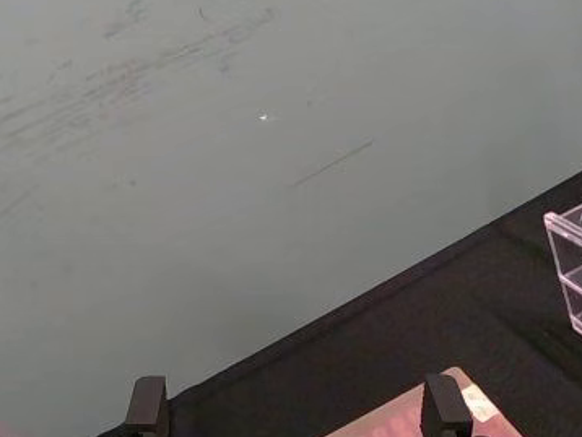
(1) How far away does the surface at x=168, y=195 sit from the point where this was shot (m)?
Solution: approximately 0.665 m
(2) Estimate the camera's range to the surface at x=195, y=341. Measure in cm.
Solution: approximately 72.7 cm
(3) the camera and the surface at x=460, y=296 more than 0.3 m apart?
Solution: yes
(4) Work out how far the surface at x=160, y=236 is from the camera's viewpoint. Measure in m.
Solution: approximately 0.676 m
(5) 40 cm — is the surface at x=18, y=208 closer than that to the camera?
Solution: no
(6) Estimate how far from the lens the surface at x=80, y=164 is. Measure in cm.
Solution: approximately 62.5 cm
